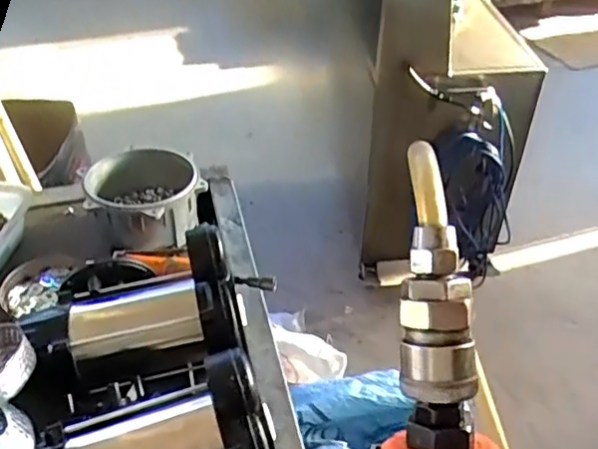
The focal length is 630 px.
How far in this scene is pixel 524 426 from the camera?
1.679 m

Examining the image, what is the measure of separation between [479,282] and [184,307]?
5.055 ft

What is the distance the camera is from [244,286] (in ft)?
2.572

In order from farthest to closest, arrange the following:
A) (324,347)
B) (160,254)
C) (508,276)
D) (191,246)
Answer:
(508,276) → (324,347) → (160,254) → (191,246)

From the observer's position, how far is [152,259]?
0.791m

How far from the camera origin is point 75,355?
63.9cm

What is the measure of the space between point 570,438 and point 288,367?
2.556 ft

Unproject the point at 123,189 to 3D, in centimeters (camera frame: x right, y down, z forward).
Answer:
(-26.0, -5.2, 93.0)

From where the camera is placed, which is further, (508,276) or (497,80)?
(508,276)

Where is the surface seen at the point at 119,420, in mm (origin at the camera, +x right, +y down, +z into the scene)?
(-165, 180, 578)

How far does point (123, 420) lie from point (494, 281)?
1700mm

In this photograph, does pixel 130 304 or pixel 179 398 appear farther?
pixel 130 304

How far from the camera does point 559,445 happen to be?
5.363ft

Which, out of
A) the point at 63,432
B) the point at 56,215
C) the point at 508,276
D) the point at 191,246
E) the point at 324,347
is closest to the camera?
the point at 63,432

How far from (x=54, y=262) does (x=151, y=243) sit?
0.131m

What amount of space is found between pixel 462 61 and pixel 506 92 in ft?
0.514

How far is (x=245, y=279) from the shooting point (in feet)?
2.581

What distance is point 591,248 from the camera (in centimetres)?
230.4

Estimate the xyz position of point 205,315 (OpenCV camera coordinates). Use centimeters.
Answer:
(-9.5, 9.3, 64.5)

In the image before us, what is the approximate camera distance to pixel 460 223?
69.03 inches

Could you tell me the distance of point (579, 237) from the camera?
2278 mm

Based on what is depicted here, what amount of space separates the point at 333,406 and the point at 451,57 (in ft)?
3.051
